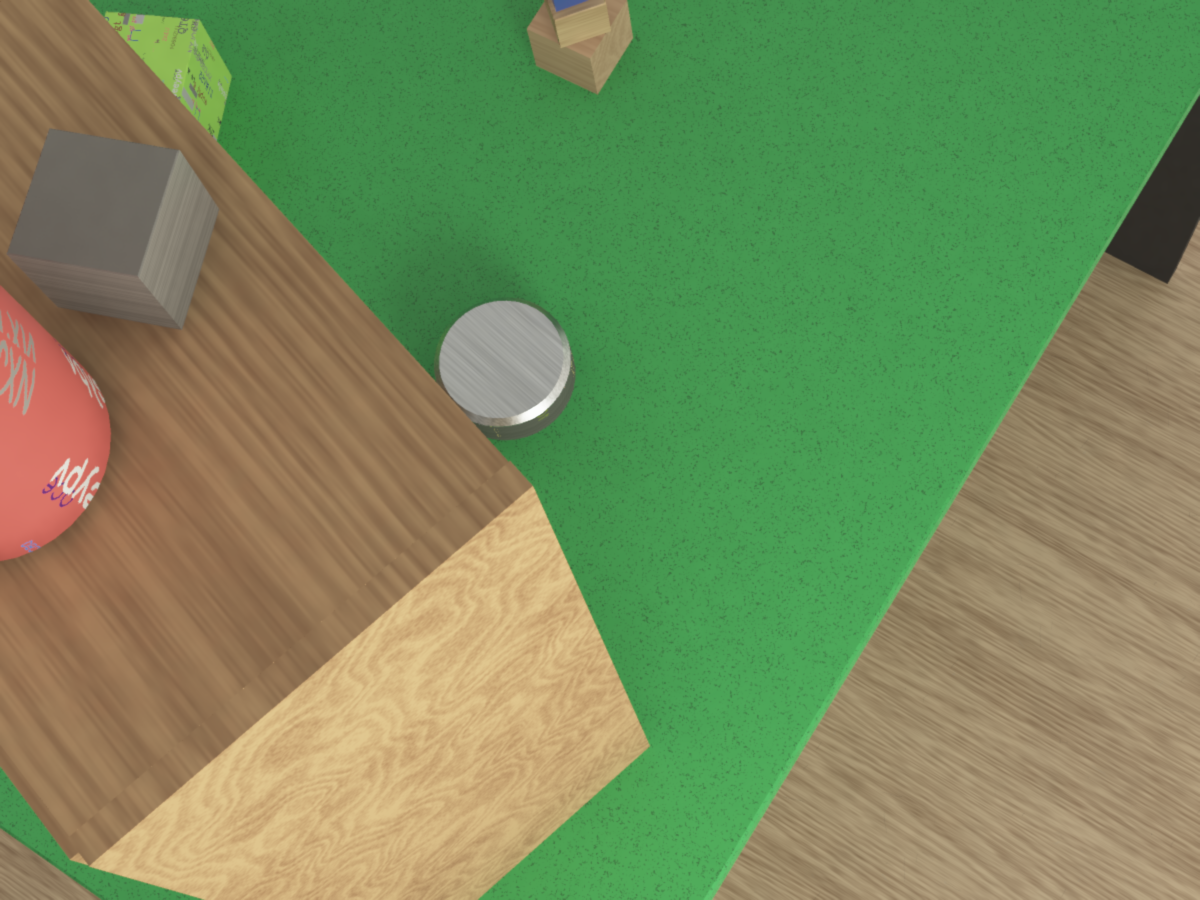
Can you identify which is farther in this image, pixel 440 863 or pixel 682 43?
pixel 682 43

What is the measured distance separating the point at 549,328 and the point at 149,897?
414mm

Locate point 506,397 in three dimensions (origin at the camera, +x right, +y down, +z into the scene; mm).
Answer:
(-57, -32, 1156)

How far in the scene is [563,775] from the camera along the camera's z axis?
3.295 ft

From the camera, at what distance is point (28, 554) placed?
628 mm

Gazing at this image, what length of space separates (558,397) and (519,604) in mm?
458

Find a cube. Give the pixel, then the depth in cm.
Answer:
[114,228], 61.1 cm

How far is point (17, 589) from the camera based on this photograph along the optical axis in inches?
24.61

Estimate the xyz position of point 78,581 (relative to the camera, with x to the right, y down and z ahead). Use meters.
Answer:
(-0.171, 0.043, 0.624)

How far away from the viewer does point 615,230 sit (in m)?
1.222

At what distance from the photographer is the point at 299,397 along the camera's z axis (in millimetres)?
636

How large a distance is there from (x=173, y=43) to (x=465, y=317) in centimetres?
26.1

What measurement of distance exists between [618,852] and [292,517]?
0.533 m

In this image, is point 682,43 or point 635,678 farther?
point 682,43

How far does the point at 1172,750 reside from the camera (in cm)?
197.1

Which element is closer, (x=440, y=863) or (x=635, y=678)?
(x=440, y=863)

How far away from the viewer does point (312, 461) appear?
629 millimetres

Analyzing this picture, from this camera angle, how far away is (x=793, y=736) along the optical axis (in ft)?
3.643
